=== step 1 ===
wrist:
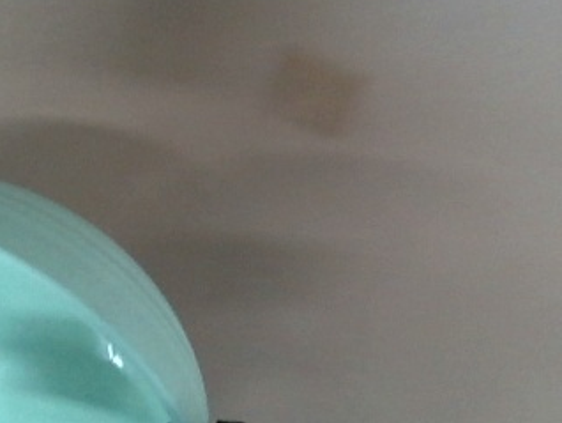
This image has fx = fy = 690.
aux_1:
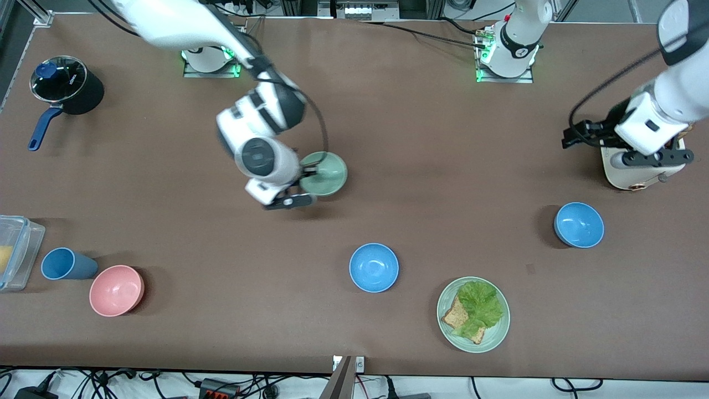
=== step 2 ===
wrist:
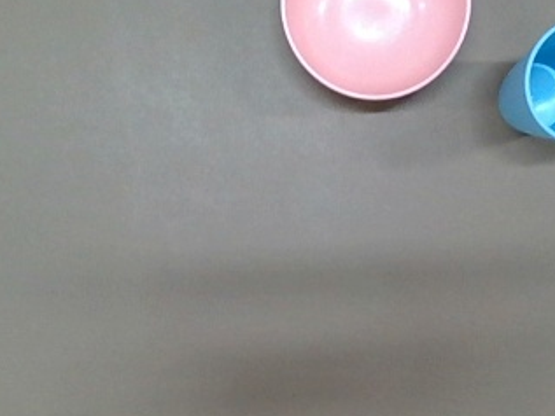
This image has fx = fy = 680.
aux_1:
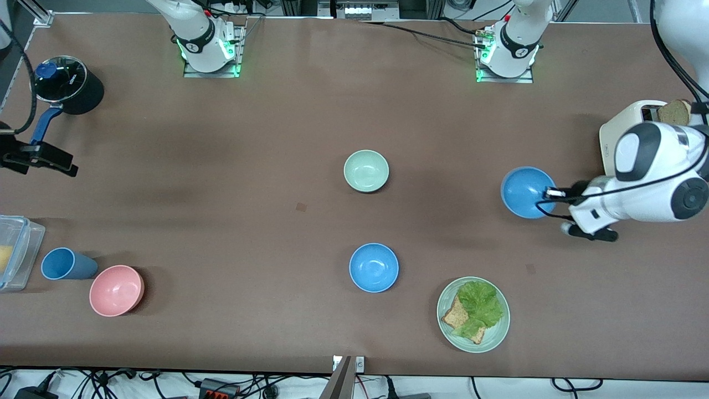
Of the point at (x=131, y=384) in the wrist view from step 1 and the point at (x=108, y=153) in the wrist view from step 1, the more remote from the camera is the point at (x=108, y=153) in the wrist view from step 1.
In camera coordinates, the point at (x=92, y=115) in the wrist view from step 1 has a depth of 232 mm.
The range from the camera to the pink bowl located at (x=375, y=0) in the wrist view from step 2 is 531 mm.
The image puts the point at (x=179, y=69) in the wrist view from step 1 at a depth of 225 mm.
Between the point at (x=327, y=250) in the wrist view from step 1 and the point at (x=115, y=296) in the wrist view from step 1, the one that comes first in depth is the point at (x=115, y=296) in the wrist view from step 1.
